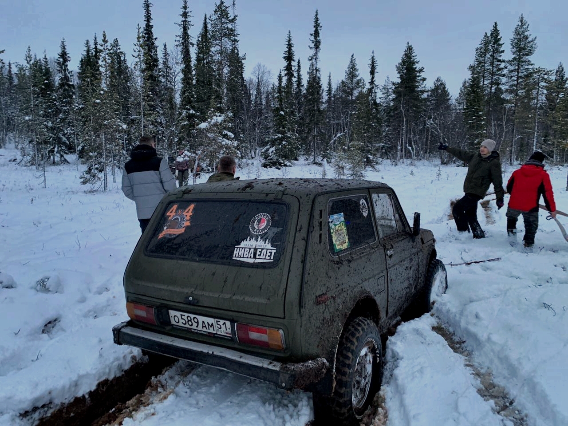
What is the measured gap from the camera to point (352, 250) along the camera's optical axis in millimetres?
2762

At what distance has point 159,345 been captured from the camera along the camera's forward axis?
256 cm

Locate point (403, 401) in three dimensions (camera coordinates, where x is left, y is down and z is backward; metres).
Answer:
(-0.90, 1.42, -2.63)

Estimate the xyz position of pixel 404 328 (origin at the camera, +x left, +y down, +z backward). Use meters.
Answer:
(-1.28, 1.23, -3.73)

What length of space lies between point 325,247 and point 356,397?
115 cm

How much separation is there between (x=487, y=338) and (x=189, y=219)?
10.1 ft

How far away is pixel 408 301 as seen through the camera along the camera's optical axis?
3.83 meters

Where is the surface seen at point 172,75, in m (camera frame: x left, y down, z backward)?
(10.13, -12.51, -31.75)

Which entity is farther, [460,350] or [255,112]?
[255,112]

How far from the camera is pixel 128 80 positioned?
31.7m

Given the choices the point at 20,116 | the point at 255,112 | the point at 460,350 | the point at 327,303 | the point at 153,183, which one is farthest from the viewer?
the point at 255,112

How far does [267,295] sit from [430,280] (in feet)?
9.16

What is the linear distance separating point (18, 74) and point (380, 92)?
4978cm

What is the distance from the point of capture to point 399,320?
164 inches

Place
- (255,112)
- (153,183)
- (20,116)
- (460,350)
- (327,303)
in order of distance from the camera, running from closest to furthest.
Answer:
1. (327,303)
2. (460,350)
3. (153,183)
4. (20,116)
5. (255,112)

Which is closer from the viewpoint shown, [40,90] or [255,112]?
[40,90]

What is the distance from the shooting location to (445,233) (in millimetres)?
8375

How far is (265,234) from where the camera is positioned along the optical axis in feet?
8.16

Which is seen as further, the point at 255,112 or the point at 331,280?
the point at 255,112

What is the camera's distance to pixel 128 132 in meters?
31.0

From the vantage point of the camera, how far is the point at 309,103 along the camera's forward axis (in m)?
40.3

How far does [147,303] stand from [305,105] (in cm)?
4134

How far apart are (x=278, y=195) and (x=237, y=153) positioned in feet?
69.7
